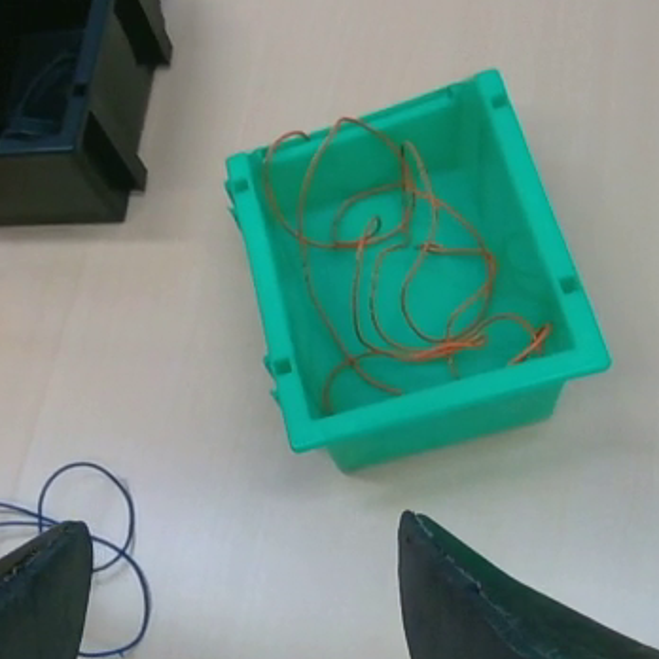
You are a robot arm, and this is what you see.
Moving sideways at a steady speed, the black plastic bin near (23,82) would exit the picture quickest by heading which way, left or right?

Left.

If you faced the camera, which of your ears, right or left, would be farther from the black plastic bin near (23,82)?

Left.

